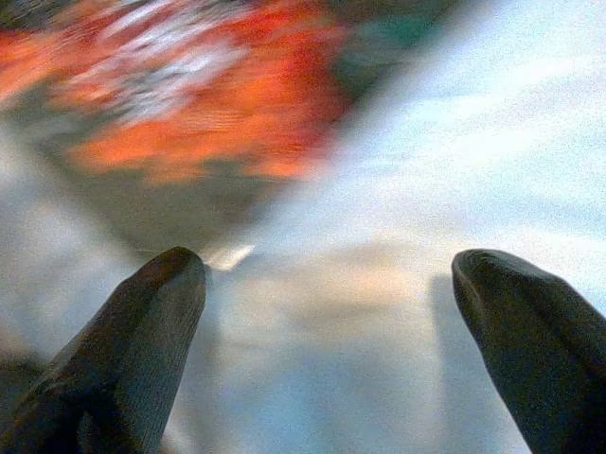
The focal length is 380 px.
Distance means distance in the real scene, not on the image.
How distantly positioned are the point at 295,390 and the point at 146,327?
0.201ft

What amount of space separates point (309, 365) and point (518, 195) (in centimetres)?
8.2

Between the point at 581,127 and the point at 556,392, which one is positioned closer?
the point at 556,392

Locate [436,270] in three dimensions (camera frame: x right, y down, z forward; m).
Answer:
(0.039, 0.013, 0.113)

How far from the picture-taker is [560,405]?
65 mm

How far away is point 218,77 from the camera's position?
13.4cm

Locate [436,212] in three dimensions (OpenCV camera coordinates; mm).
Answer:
(40, -4, 115)

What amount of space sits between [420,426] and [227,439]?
5.8cm

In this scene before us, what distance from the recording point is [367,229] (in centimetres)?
11.6

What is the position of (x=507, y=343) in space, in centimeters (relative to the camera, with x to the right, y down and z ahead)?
(4.3, 2.5, 8.1)

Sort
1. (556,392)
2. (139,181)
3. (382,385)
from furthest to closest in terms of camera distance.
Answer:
1. (139,181)
2. (382,385)
3. (556,392)

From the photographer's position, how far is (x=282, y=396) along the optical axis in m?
0.114

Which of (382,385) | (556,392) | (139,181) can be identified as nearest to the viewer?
(556,392)

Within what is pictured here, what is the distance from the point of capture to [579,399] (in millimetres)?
60

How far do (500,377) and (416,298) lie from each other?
32 mm

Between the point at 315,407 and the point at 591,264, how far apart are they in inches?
3.54

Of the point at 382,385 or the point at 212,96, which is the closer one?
the point at 382,385

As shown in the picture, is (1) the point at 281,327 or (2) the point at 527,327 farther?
(1) the point at 281,327

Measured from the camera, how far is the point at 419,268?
0.113 m

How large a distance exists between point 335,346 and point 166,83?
0.107 meters

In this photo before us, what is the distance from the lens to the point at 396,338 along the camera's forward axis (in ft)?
0.361

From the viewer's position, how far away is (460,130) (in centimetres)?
12.3

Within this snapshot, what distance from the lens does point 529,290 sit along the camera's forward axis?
0.072 m
